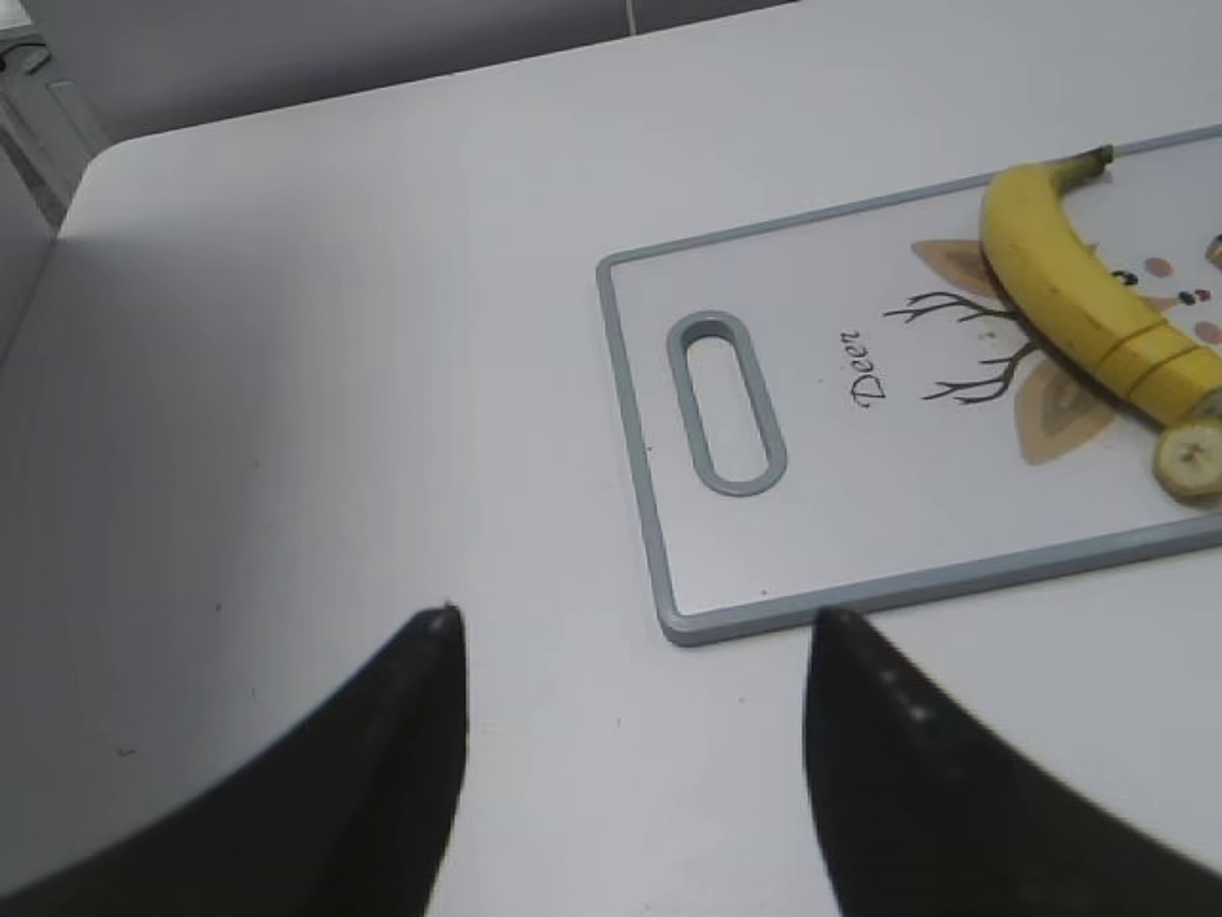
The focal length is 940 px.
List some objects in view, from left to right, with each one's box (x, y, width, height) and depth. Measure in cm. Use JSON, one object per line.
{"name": "white cutting board", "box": [600, 128, 622, 516], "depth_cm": 37.9}
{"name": "yellow banana", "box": [981, 147, 241, 350], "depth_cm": 38.8}

